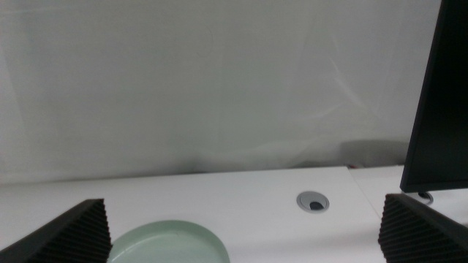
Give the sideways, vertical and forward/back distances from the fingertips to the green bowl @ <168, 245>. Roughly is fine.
11 centimeters to the left, 26 centimeters down and 30 centimeters forward
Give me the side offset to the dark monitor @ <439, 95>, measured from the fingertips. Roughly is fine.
25 centimeters to the right
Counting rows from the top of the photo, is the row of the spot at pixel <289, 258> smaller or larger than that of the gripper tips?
larger
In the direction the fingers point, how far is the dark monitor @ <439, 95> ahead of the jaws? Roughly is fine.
31 centimeters
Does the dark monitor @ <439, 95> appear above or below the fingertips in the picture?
above
